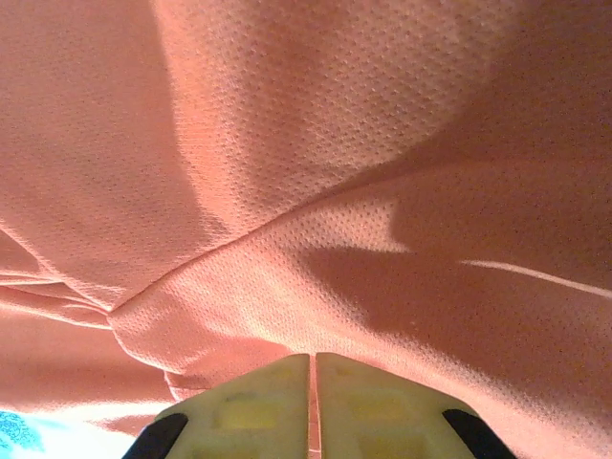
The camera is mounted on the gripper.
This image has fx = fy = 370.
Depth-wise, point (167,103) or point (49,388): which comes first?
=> point (167,103)
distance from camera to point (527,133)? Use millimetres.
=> 72 millimetres
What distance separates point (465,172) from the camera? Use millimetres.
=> 74 millimetres
